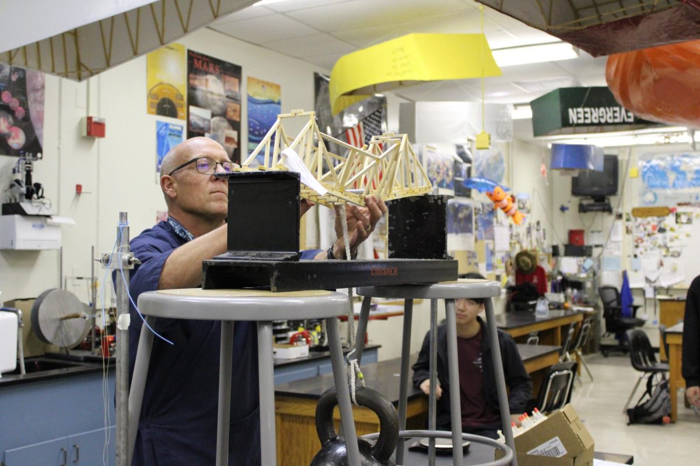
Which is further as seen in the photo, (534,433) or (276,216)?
(534,433)

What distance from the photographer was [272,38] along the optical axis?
6.27m

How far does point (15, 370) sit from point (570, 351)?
7.93m

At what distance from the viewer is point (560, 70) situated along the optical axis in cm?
758

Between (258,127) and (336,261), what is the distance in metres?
5.13

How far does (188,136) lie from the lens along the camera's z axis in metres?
5.71

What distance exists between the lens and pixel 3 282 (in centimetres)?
441

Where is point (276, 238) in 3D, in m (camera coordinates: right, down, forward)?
(-0.13, 0.01, 1.27)

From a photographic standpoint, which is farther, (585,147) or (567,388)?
(585,147)

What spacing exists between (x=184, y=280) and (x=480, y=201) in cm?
929

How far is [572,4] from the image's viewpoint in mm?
1947

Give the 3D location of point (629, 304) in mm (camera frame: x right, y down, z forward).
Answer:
(4909, 1254, 12680)

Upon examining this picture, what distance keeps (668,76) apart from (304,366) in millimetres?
3153

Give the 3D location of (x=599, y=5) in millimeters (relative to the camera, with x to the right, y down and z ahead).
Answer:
(664, -606, 1923)

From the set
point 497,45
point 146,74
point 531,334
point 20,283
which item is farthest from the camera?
point 531,334

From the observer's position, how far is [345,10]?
5.61 m

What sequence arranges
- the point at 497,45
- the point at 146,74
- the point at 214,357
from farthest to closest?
the point at 497,45
the point at 146,74
the point at 214,357

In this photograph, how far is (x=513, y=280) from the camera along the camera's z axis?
11.4 m

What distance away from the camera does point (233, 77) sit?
611 centimetres

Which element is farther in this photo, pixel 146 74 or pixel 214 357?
pixel 146 74

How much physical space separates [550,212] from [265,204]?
12740 millimetres

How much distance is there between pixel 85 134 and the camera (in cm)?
486

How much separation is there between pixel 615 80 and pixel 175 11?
1814 millimetres
